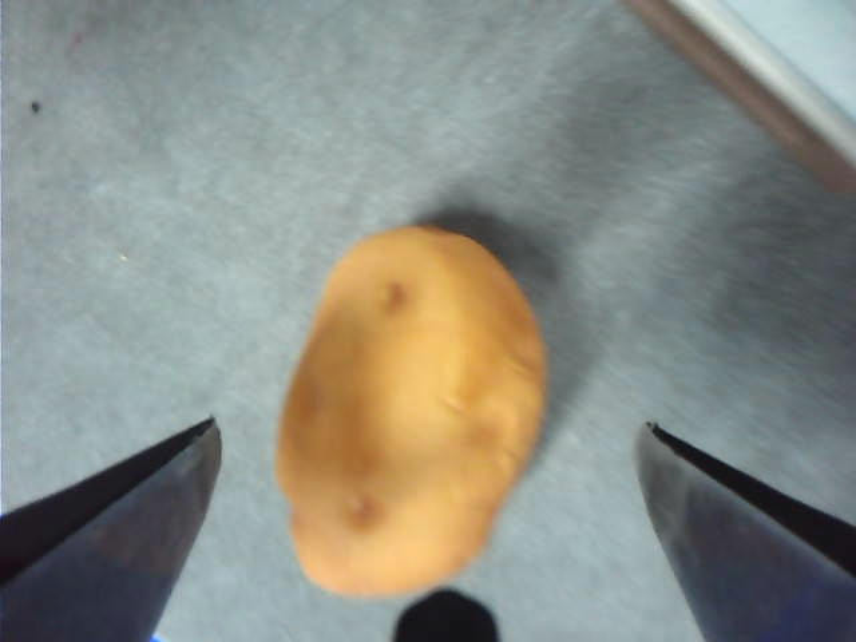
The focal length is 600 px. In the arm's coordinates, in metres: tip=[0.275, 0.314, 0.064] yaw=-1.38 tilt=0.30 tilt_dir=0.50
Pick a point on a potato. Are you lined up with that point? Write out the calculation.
Potato: pixel (416, 403)
Going straight down, the gripper lands at: (438, 435)
Error right in the image ~ -0.005 m
Error up in the image ~ 0.008 m
Image right, in the arm's axes = (cos(yaw), sin(yaw)) = (cos(-1.38), sin(-1.38)) = (0.190, -0.982)
Image up, in the arm's axes = (-sin(yaw), cos(yaw)) = (0.982, 0.190)
Move = error right * image right + error up * image up = -0.005 * (0.190, -0.982) + 0.008 * (0.982, 0.190) = (0.007, 0.006) m
New position = tip + move = (0.275, 0.314) + (0.007, 0.006) = (0.282, 0.320) m
Length of the move = sqrt(0.007**2 + 0.006**2) = 0.009 m
Lined up (within 0.02 m)? 0.009 < 0.02, so yes
